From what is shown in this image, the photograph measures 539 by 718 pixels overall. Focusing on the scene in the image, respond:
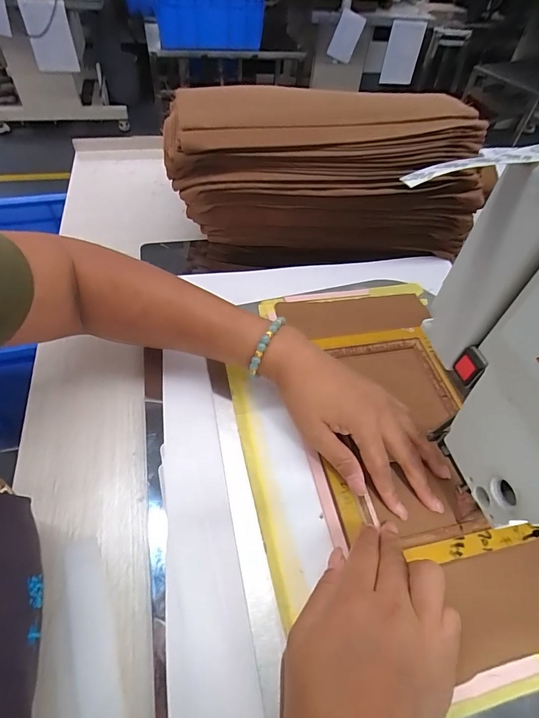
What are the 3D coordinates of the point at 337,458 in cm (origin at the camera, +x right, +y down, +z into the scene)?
(5.5, 8.1, 31.2)

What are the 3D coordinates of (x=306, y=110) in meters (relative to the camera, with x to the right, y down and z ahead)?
(0.044, -0.295, 0.456)

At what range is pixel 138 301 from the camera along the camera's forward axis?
1.099 ft

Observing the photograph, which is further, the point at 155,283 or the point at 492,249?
the point at 155,283

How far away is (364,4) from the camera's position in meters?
2.099

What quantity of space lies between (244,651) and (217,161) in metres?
0.456

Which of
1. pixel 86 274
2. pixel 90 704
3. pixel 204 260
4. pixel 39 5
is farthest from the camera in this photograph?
pixel 39 5

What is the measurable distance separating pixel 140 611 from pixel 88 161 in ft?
2.284

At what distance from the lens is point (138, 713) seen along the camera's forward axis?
239mm

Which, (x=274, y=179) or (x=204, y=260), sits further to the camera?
(x=204, y=260)

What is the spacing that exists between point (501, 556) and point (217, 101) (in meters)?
0.548

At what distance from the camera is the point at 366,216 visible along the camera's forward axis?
1.597 ft

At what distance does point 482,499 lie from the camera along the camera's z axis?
0.808 feet

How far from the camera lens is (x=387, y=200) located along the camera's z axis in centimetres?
46.9

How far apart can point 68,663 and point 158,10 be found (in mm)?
2792

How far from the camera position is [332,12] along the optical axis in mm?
2073

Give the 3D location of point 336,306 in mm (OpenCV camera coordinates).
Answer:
(82, -64, 468)

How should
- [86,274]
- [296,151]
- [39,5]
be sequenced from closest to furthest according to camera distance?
[86,274] → [296,151] → [39,5]

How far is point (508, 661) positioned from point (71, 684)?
0.291m

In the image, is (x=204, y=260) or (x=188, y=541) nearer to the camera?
(x=188, y=541)

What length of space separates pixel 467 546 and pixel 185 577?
21.9cm

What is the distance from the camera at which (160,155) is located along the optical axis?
0.672 metres

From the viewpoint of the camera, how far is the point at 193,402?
36.7 cm
